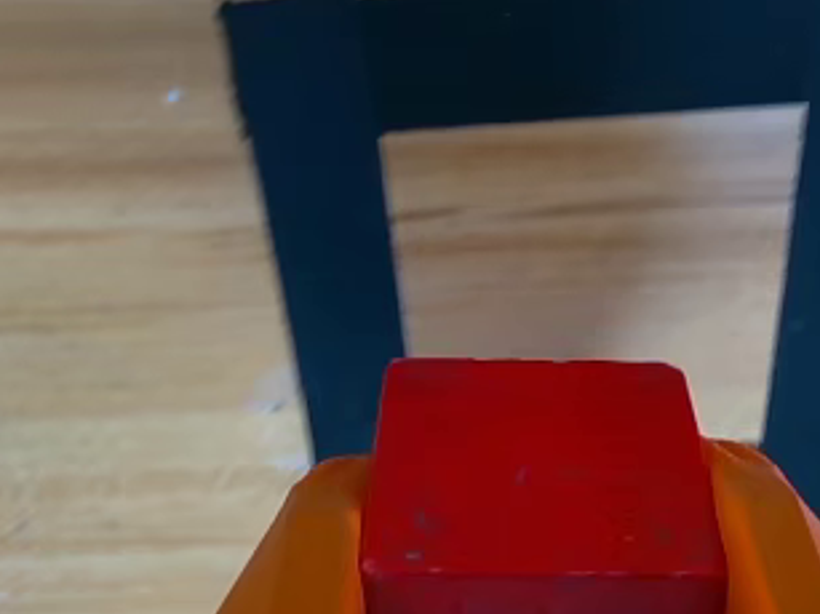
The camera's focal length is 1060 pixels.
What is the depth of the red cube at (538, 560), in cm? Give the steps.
Physical size ≈ 4.0 cm
Opposite edges: (359, 560), (725, 560)
Size in the image = 725 − 359 = 366 px
Depth = focal length × physical size / size in the image = 1060 × 4.0 / 366 = 11.6 cm
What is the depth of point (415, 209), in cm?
16.3
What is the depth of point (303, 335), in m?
0.178
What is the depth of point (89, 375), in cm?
18.3
